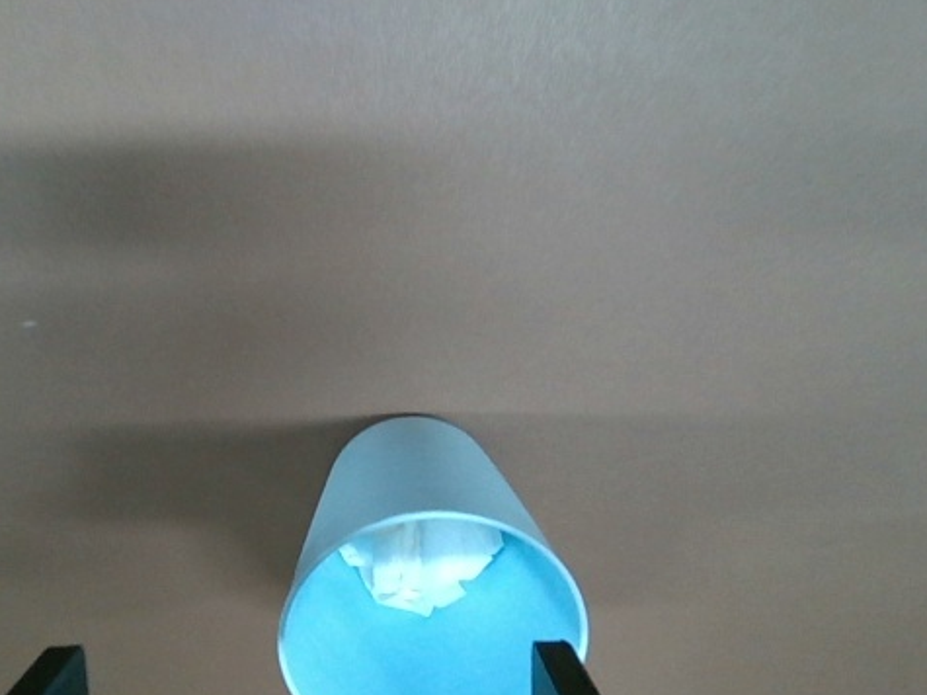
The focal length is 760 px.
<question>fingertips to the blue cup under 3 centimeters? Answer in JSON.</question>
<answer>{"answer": false}</answer>
